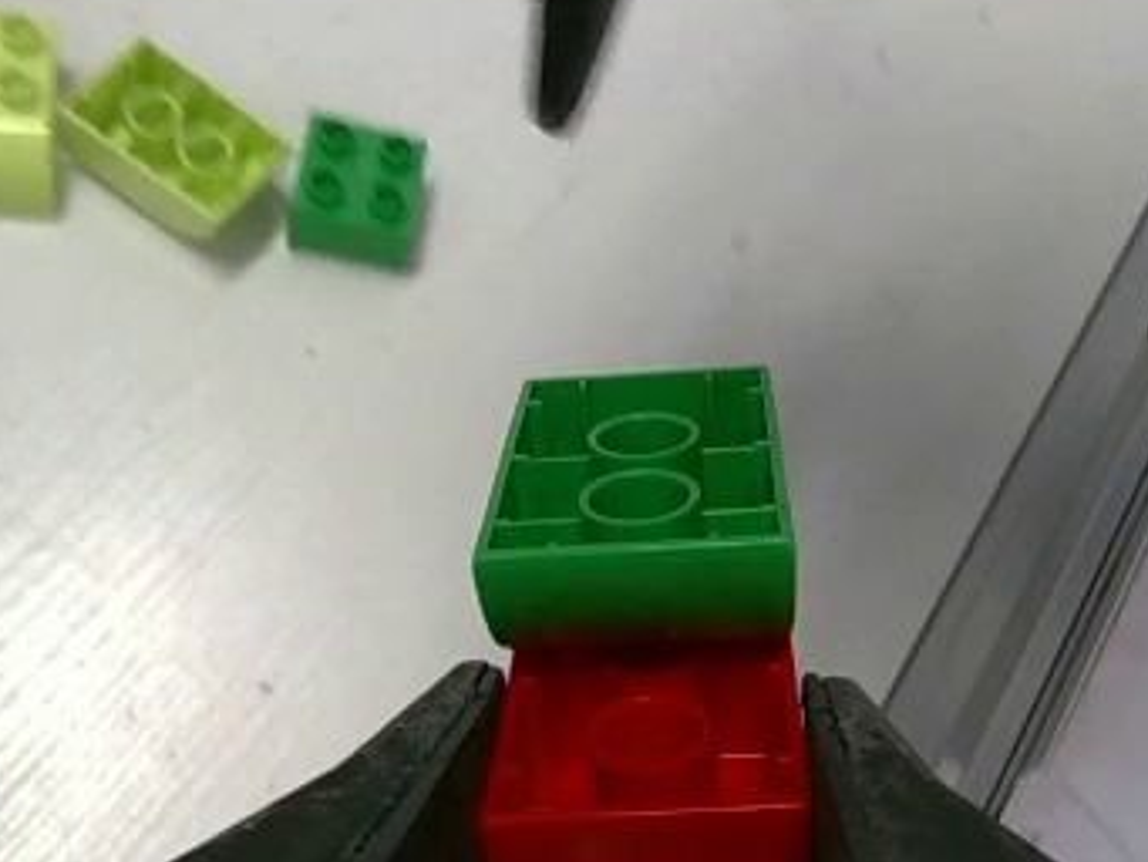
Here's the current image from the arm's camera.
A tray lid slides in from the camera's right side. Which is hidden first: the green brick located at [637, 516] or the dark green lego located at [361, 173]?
The green brick
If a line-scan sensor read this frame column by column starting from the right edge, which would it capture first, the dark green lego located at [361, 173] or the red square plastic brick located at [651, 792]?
The red square plastic brick
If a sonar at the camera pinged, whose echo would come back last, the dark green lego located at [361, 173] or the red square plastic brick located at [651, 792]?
The dark green lego
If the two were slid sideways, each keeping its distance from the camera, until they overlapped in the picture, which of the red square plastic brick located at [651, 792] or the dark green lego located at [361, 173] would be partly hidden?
The dark green lego
